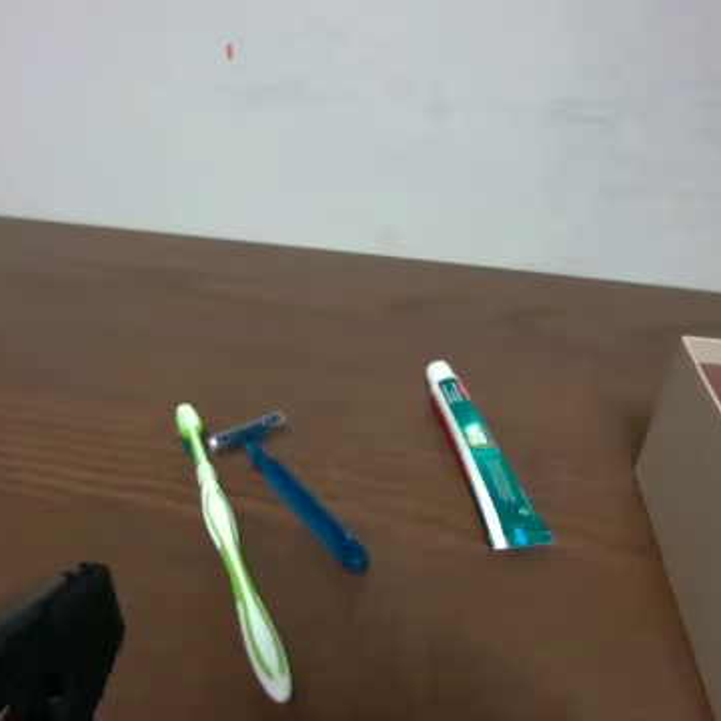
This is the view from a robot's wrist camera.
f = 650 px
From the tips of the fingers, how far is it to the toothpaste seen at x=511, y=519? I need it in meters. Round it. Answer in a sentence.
The gap from the gripper tips to the toothpaste seen at x=511, y=519 is around 0.24 m.
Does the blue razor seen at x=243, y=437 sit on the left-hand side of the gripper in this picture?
Yes.
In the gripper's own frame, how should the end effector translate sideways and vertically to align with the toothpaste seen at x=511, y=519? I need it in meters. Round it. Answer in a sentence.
To line the gripper up with the toothpaste seen at x=511, y=519 in its own frame, it should move 0.05 m to the right and 0.14 m down.
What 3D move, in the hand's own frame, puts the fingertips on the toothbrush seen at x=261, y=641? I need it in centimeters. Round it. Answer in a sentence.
The hand-frame displacement from the fingertips to the toothbrush seen at x=261, y=641 is 6 cm to the left, 14 cm down and 11 cm forward.
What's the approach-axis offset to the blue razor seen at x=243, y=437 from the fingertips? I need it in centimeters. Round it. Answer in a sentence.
The remaining forward travel before the fingers are even with the blue razor seen at x=243, y=437 is 24 cm.
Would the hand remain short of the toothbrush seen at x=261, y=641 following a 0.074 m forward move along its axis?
Yes.
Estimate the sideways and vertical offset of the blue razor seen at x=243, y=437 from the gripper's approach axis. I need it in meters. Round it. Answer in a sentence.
The sideways and vertical offset from the gripper's axis to the blue razor seen at x=243, y=437 is 0.10 m to the left and 0.13 m down.
